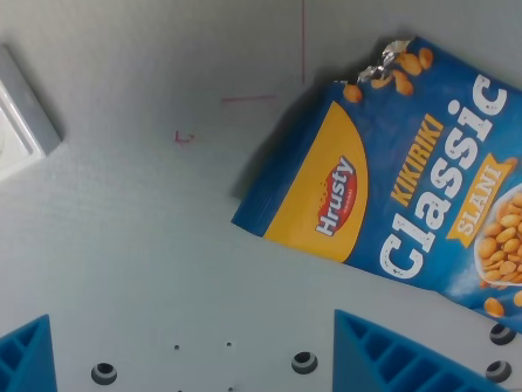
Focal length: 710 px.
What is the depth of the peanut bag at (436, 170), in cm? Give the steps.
Actual size: about 16.3 cm
Edges: (393, 280), (477, 70)
Size in the image = sqrt((477 - 393)^2 + (280 - 70)^2) = 226 px
Depth = focal length * actual size / size in the image = 710 * 16.3 / 226 = 51.2 cm
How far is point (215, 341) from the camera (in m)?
0.636
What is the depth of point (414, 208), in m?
0.519
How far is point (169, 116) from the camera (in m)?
0.545
